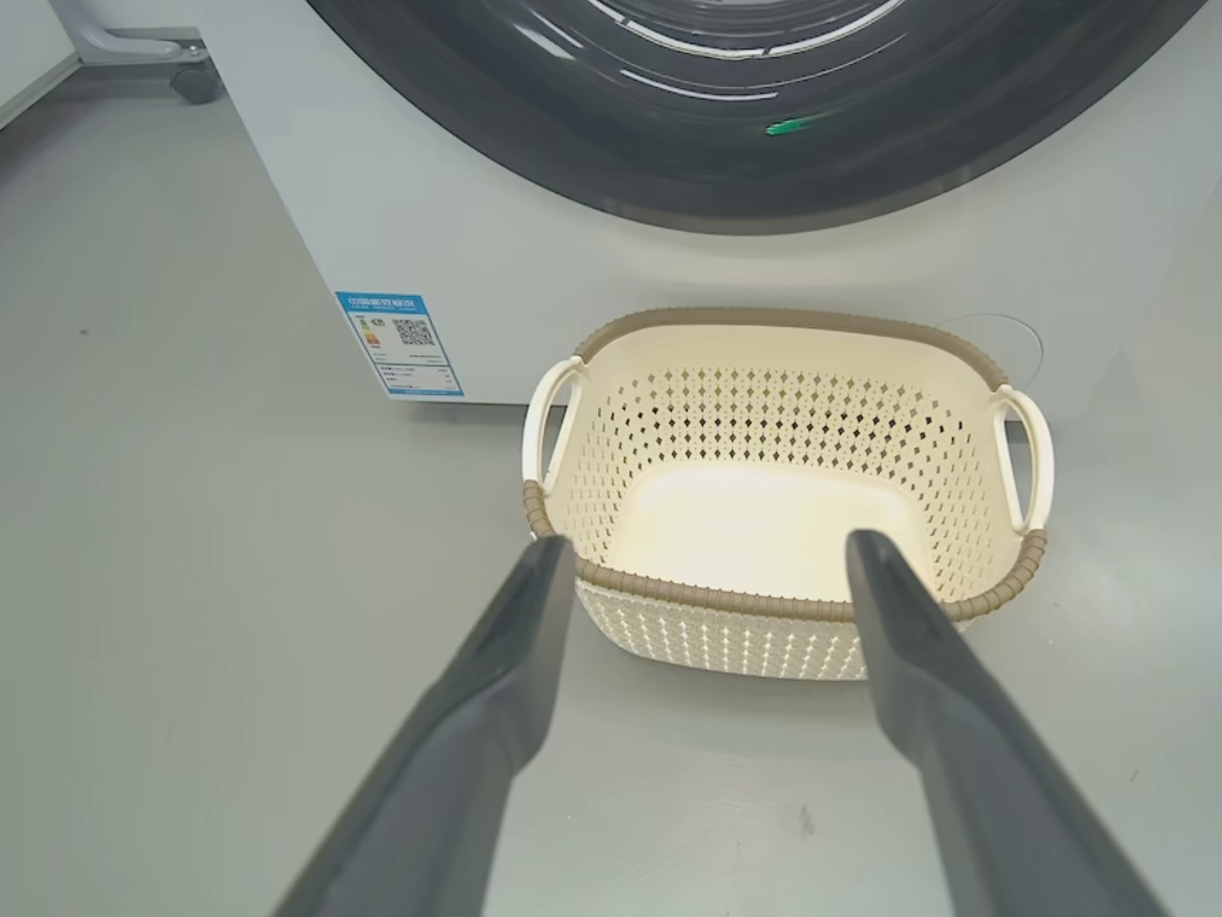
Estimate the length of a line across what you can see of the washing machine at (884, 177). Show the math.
Real size ≈ 57.3 cm
Edges: (270, 177), (1217, 177)
Apparent size = 1217 − 270 = 947 px
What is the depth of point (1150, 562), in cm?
52.8
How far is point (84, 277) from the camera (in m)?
0.732
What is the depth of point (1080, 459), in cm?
58.8
